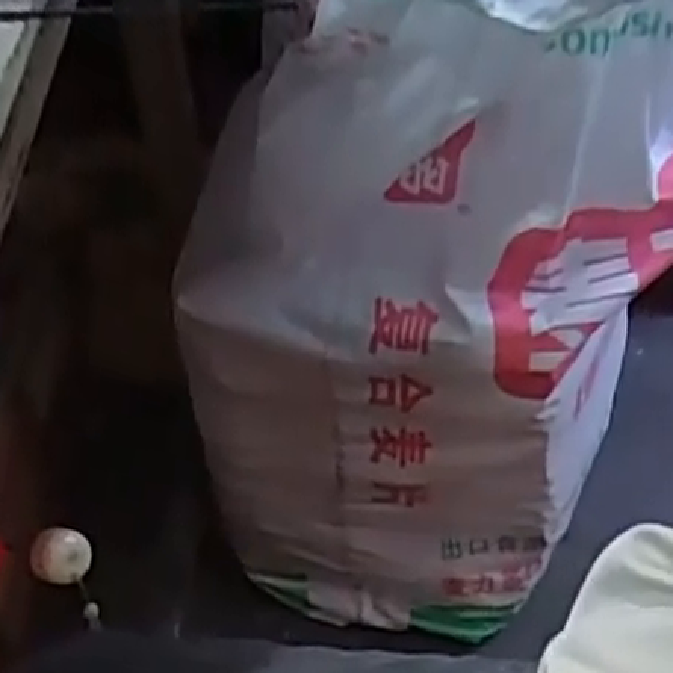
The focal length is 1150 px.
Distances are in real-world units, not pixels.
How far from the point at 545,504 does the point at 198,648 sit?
0.566 m

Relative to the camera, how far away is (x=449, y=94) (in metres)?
0.695

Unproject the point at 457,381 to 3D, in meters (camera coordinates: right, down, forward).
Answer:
(0.094, 0.035, 0.889)

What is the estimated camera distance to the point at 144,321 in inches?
53.88

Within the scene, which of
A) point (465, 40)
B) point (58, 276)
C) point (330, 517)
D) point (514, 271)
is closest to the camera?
point (465, 40)

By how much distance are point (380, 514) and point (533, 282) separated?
28.9 cm

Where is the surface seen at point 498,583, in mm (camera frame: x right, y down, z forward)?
(154, 235, 1078)

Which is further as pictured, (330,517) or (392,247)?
(330,517)

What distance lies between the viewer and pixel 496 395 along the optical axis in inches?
35.08

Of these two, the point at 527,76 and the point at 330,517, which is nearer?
the point at 527,76

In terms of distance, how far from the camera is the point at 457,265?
3.022 ft

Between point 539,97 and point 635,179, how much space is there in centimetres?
14.4

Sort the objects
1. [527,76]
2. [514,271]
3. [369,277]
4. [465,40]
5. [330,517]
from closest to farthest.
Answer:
1. [465,40]
2. [527,76]
3. [514,271]
4. [369,277]
5. [330,517]

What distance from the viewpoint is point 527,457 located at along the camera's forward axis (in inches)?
37.33

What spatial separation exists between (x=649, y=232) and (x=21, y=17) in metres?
0.526

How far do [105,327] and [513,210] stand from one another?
1.995 ft

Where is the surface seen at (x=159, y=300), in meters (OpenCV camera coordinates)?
(-0.205, -0.041, 1.375)

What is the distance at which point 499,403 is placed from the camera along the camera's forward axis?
0.897m

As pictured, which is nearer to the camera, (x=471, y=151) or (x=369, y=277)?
(x=471, y=151)

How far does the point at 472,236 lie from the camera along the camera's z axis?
0.885 m

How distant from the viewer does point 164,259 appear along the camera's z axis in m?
1.399

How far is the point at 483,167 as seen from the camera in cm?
80.3

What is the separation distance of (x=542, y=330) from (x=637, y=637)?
56.7 centimetres
